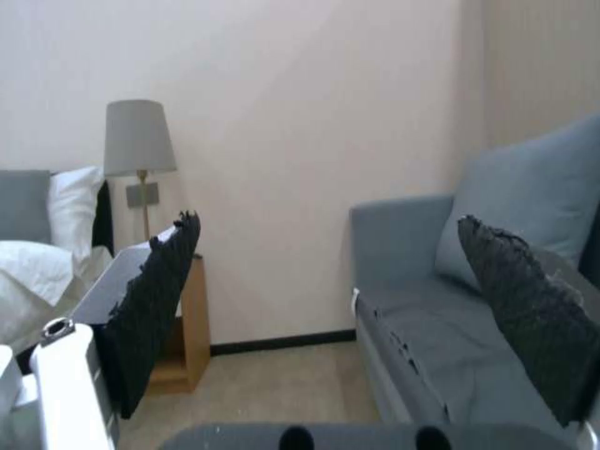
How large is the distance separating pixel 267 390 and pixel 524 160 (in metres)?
1.205

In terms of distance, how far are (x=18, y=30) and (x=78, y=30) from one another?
30.3cm

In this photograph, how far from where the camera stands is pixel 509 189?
1.045m

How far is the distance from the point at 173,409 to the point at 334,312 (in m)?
0.867

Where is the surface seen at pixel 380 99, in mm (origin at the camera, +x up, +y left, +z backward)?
(507, -434, -1626)

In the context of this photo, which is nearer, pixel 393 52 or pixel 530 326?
pixel 530 326

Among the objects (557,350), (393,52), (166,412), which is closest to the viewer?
(557,350)

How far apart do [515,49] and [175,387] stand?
6.387 ft

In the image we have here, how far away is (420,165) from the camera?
1.654 meters

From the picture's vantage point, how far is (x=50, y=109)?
1634 mm

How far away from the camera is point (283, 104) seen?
163.5 cm

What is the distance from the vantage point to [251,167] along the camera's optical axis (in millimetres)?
1669

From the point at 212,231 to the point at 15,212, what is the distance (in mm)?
823

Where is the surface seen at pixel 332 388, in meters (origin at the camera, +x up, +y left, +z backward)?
(-0.534, -0.143, -1.322)

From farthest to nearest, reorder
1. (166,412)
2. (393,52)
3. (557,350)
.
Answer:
(393,52)
(166,412)
(557,350)

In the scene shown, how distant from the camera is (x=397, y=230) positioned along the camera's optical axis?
1.503 meters

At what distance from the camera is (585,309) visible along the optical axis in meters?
0.072

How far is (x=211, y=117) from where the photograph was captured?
1.645m

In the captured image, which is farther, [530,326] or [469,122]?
[469,122]

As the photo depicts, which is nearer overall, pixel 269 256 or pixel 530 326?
pixel 530 326

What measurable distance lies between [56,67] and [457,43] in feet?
6.995

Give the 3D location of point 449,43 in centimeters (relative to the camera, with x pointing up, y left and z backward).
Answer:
(72.0, -78.5, -159.0)

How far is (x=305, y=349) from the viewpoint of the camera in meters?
1.673
